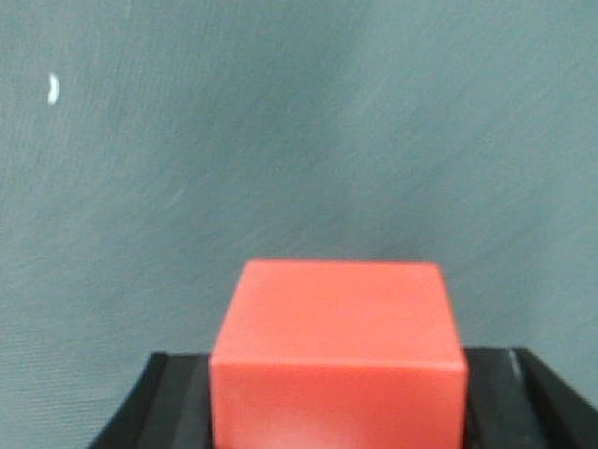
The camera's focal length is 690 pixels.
Prompt: Estimate the camera's range to the surface at <308, 196>. (in cm) Just the number.
Response: 23.8

Prompt: how far away is the surface at <182, 162> from the camera in this shot
(in cm) Just the number.
Response: 24.6

Prompt: Can you tell how far the surface at <550, 166> is from the camera? (in cm) Just the number.
Response: 22.5

Prompt: Depth to the surface at <387, 248>, please. (in cm) Just the number.
Response: 23.2

Prompt: depth of the surface at <367, 89>
(in cm) Just the number.
Response: 23.7

Prompt: How much distance separates the camera from the surface at <148, 27>? (in cm) Just the number.
Response: 25.2

Prompt: How far is the surface at <564, 51> from me, looking through this camera? (in cm) Just the number.
Response: 22.8

Prompt: need distance the surface at <367, 89> to the surface at <550, 166>
(in cm) Just the number.
Response: 6.6

